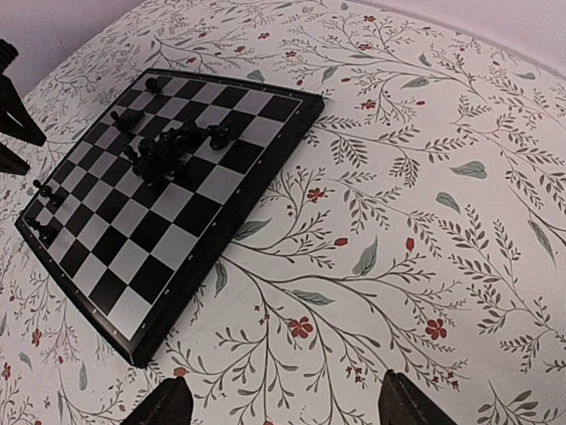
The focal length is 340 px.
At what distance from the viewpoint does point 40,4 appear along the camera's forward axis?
0.555 m

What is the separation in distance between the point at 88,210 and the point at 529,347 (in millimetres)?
393

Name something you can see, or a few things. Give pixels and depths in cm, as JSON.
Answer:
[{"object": "floral tablecloth", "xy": [407, 231], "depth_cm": 23.8}, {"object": "board", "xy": [187, 221], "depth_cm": 26.9}]

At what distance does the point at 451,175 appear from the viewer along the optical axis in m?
0.253

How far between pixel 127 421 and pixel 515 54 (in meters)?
0.463

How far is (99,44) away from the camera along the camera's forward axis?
0.613 meters

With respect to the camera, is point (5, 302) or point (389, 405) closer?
point (389, 405)

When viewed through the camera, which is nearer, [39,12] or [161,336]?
[161,336]

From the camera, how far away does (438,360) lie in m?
0.187

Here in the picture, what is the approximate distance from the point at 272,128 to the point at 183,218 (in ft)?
0.368

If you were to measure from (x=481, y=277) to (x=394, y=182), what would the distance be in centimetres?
10.0

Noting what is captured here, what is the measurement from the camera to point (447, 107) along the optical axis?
0.291 metres

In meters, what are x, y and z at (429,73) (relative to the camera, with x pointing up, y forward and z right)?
(0.147, 0.320, 0.154)

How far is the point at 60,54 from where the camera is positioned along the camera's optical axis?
2.149 ft

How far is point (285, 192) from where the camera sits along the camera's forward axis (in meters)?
0.281

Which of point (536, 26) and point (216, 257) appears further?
point (536, 26)

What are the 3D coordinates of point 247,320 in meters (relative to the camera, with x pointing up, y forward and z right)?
(-0.075, 0.232, -0.025)

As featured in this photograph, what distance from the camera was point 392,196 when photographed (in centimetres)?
25.6
